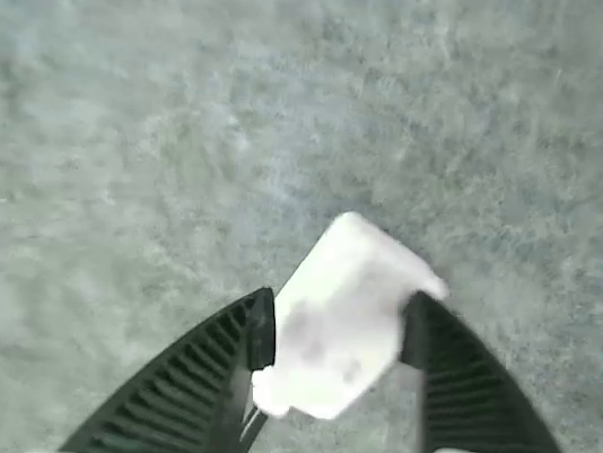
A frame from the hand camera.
Give the true size of the white block along its longest axis. Answer in mm.
Answer: 65
Looking at this photo, what's the depth of the white block? Answer in mm.
Answer: 139
How wide is the white block where the fingers would close on it? Answer in mm.
Answer: 37
